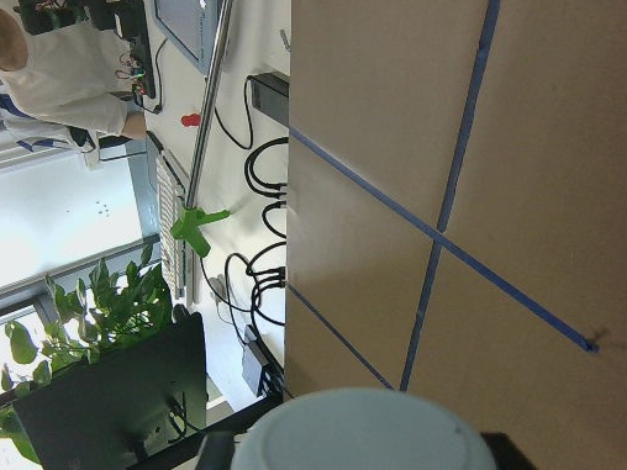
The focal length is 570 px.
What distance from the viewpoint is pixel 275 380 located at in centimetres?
112.1

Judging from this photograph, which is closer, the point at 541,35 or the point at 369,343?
the point at 541,35

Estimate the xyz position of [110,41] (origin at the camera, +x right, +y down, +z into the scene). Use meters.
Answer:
(-0.495, -0.473, 1.407)

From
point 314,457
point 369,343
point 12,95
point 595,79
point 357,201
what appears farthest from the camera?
point 12,95

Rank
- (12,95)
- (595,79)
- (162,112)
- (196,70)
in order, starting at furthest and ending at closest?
(12,95)
(162,112)
(196,70)
(595,79)

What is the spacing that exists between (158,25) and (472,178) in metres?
0.729

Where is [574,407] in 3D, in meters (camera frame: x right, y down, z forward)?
(0.210, 0.139, 0.454)

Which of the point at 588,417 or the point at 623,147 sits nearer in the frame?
the point at 623,147

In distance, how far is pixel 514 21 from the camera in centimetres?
38.1

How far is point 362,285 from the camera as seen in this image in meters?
0.651

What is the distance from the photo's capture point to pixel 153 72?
113.6cm

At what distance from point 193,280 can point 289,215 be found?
28.02 inches

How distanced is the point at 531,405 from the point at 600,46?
304mm

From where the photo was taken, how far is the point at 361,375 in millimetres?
729

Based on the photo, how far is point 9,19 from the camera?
4.219 ft

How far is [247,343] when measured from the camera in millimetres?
1166

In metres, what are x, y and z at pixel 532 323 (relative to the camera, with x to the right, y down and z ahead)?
(0.177, 0.072, 0.459)

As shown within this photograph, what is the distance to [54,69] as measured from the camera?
54.98 inches

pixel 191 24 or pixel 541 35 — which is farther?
pixel 191 24

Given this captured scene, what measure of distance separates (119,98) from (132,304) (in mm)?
1480

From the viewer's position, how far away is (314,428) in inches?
5.25

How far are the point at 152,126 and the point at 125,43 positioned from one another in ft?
0.584

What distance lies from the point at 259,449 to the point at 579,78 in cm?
32.6
